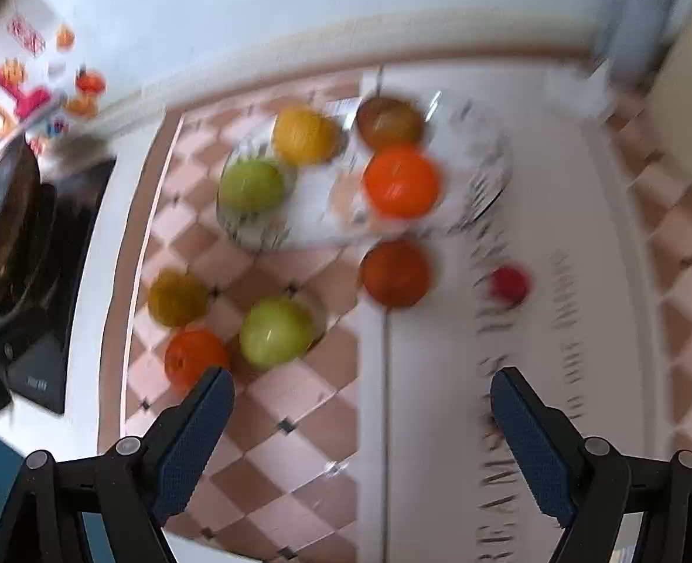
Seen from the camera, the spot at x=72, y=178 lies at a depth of 50.8 centimeters.
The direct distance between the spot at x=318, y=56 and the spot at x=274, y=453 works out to 45.6 centimeters.
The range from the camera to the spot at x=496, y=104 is 33.1 centimeters.
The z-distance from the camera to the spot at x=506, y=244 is 28.6 centimeters.
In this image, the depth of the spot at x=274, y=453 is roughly 28.2 centimeters.
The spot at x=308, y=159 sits 31.8 centimeters from the camera.
